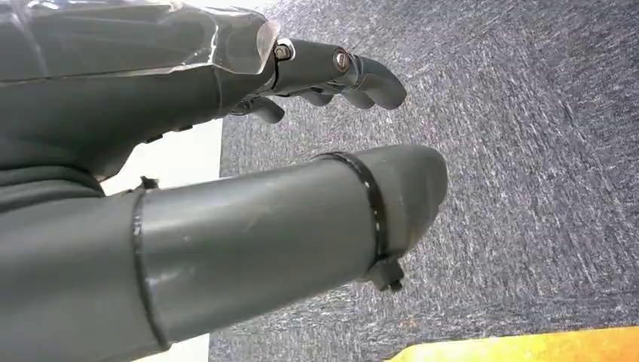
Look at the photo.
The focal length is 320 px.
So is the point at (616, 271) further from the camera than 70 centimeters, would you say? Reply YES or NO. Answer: NO
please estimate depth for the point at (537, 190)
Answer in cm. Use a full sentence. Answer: In this image, the depth of the point at (537, 190) is roughly 47.9 centimeters.
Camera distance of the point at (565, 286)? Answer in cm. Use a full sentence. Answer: The z-distance from the camera to the point at (565, 286) is 42.9 centimeters.
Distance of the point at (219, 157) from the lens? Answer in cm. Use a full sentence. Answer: The z-distance from the camera to the point at (219, 157) is 114.5 centimeters.
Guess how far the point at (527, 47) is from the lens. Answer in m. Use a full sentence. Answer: The point at (527, 47) appears at a camera distance of 0.537 meters.
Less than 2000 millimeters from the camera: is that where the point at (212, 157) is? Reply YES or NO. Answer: YES
